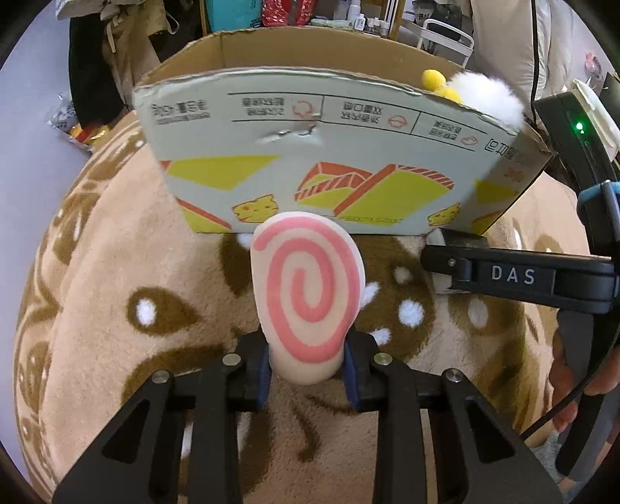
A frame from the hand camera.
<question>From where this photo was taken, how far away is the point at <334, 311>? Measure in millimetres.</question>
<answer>95 mm</answer>
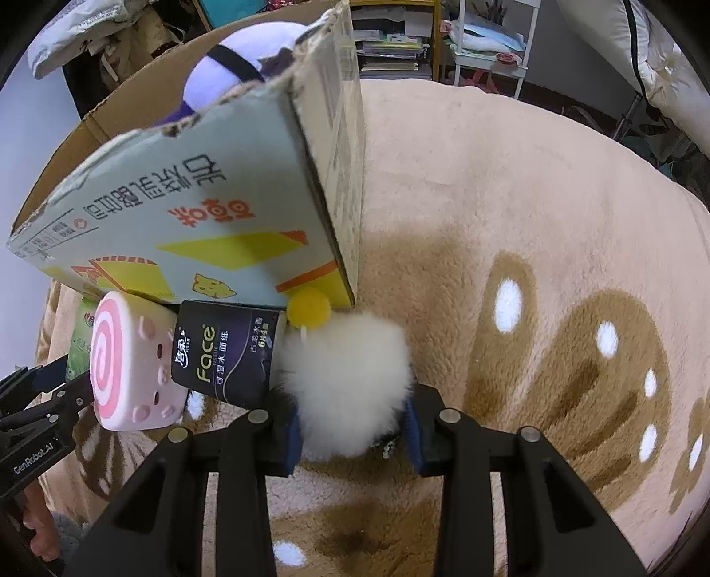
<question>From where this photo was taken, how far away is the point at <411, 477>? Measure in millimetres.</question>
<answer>108 mm</answer>
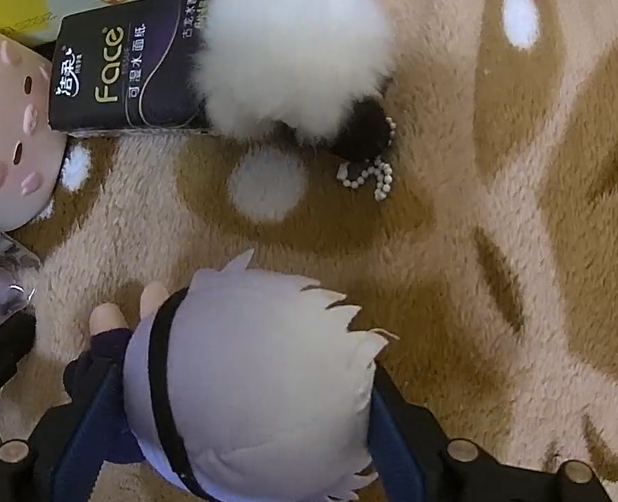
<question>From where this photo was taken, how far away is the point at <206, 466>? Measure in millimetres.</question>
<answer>88 mm</answer>
